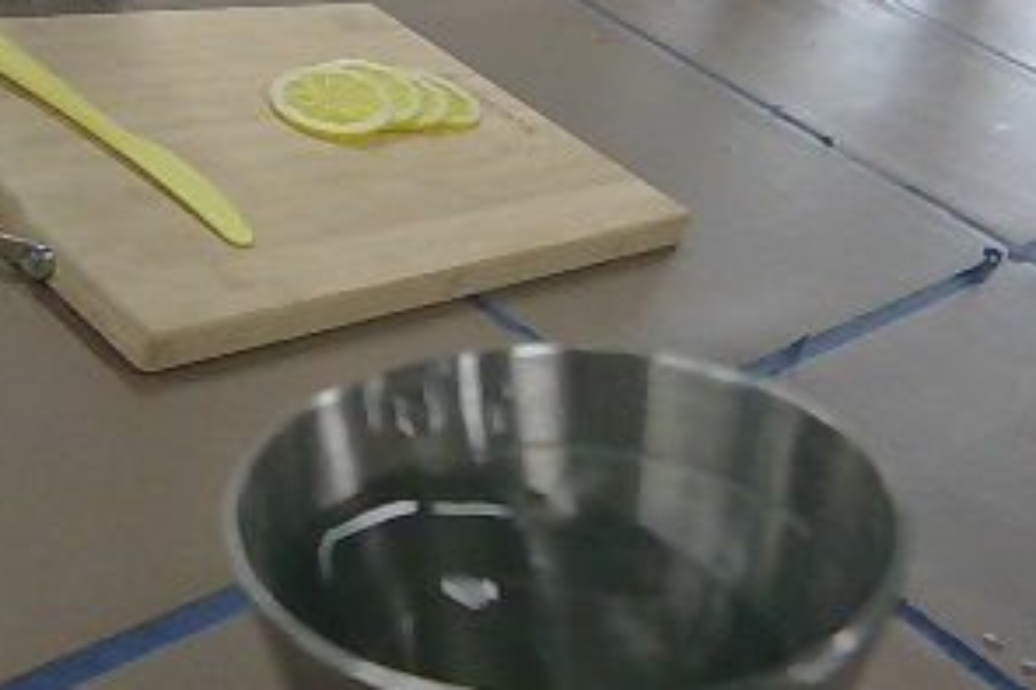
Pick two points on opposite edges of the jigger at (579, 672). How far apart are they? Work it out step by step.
True size ≈ 6.8 cm
Endpoints: (281, 672), (855, 672)
Size in the image = 855 − 281 = 574 px
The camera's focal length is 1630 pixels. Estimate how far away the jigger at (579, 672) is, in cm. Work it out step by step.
Distance from the camera = focal length × true size ÷ size in the image = 1630 × 6.8 ÷ 574 = 19.3 cm
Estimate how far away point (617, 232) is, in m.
0.740
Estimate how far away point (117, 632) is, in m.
0.445
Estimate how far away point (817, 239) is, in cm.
85.2
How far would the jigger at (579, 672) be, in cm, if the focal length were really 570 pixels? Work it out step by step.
Distance from the camera = focal length × true size ÷ size in the image = 570 × 6.8 ÷ 574 = 6.8 cm
